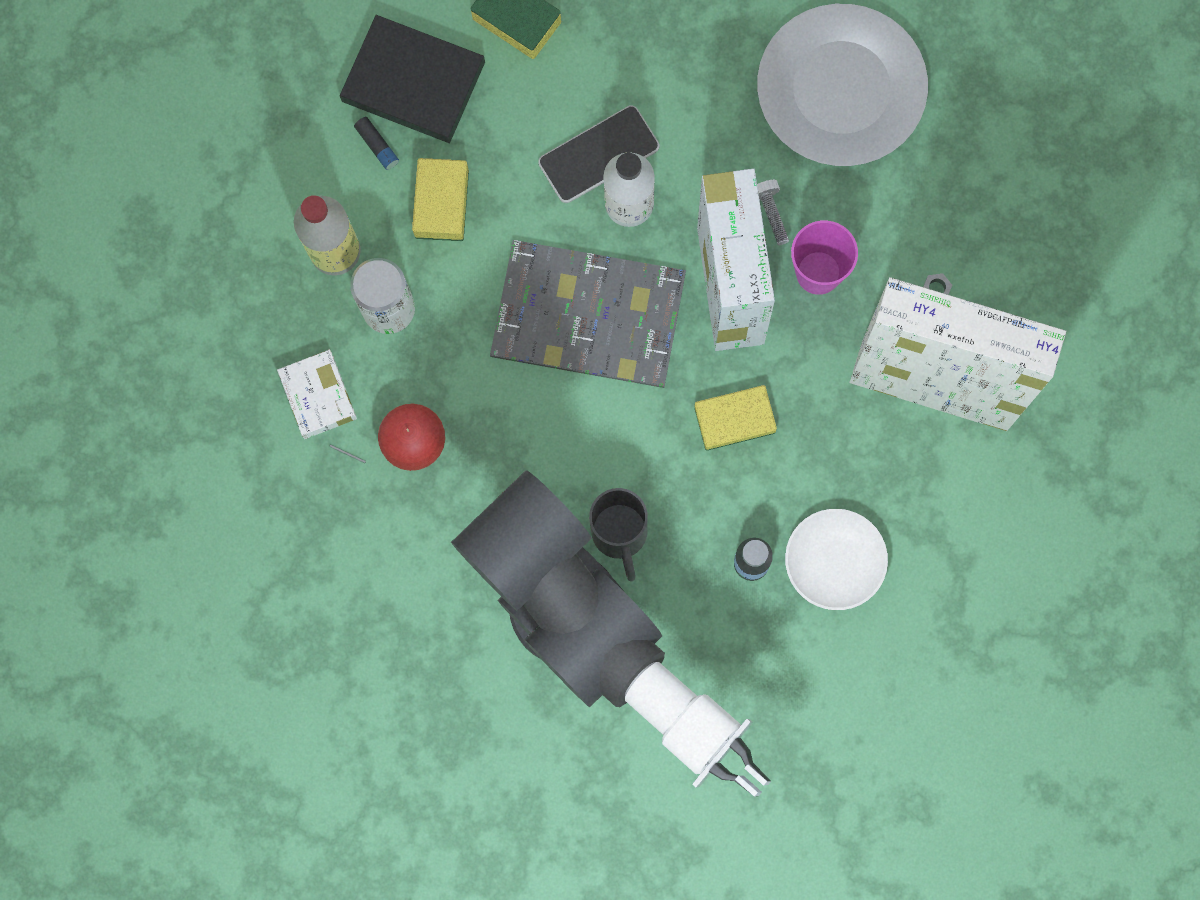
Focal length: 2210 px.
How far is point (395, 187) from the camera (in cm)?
277.9
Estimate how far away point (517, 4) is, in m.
2.78
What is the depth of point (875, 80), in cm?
278.9
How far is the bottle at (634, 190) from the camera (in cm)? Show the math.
True size ≈ 5.9 cm
Edges: (604, 190), (653, 190)
Size in the image = 653 − 604 = 49 px
Distance from the camera = focal length × true size ÷ size in the image = 2210 × 5.9 ÷ 49 = 266.1 cm
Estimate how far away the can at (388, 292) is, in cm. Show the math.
True size ≈ 6.2 cm
Edges: (359, 307), (406, 284)
Size in the image = √((406 − 359)² + (307 − 284)²) = 52 px
Distance from the camera = focal length × true size ÷ size in the image = 2210 × 6.2 ÷ 52 = 263.5 cm
